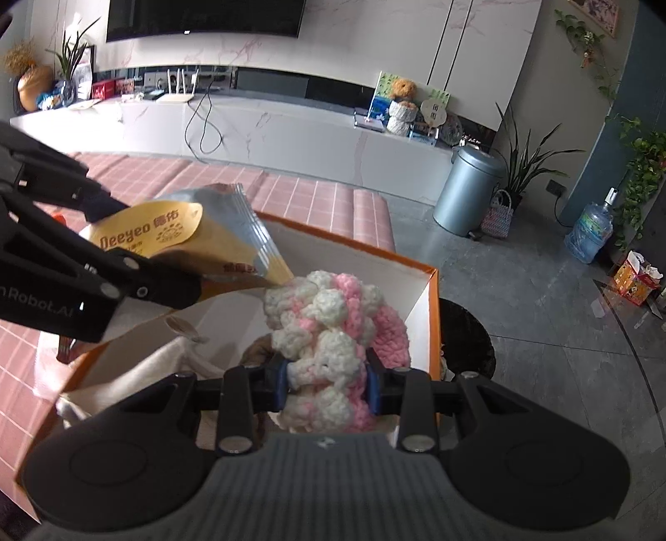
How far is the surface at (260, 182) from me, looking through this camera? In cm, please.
55.9 centimeters
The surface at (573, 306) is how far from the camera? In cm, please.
124.0 centimeters
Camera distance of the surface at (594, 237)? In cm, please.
154.4 centimeters
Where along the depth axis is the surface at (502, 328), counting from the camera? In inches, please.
40.3 inches
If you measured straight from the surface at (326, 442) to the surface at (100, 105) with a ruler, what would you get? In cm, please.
209.5 centimeters
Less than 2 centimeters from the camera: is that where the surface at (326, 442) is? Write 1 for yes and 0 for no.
0
